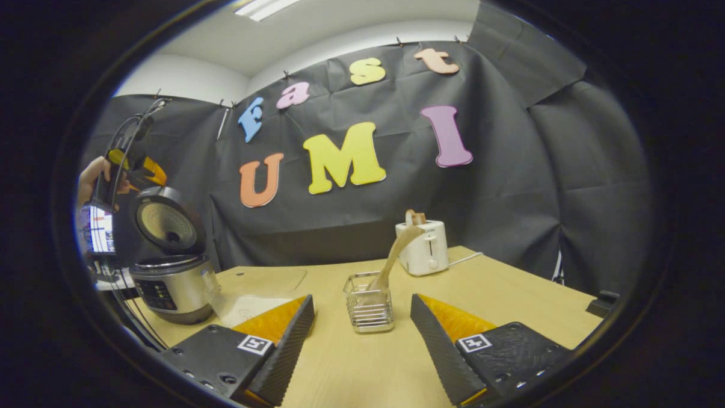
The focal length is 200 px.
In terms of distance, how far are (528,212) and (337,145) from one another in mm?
911

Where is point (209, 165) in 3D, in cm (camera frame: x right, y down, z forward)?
(-112.5, -37.3, 112.4)

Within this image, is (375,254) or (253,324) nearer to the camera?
(253,324)

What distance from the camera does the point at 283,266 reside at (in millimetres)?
894

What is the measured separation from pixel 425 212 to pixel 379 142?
38.3 centimetres

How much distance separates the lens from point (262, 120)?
41.84 inches

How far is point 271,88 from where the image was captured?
3.574 ft

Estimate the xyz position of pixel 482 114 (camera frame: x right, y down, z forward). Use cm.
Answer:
(53.4, -47.5, 68.7)

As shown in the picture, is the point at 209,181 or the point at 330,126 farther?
the point at 209,181

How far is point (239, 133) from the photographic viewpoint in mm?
1109

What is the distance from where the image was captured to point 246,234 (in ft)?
3.262

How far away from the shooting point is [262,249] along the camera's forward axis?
3.160ft

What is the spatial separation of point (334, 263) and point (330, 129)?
0.717 metres

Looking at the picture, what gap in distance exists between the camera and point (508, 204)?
65.6cm

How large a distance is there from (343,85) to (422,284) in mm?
1103

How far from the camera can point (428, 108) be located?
765 millimetres

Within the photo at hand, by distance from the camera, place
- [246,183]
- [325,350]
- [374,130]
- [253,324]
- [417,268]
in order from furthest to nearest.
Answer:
[246,183] > [374,130] > [417,268] > [325,350] > [253,324]

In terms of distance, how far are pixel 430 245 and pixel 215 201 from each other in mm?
1321

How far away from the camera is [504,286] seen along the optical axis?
0.332 m

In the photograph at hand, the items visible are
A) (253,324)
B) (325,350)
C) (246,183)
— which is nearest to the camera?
(253,324)

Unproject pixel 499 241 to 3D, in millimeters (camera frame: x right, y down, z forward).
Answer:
(570, 153, 664)

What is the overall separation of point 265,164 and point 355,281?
3.055 feet
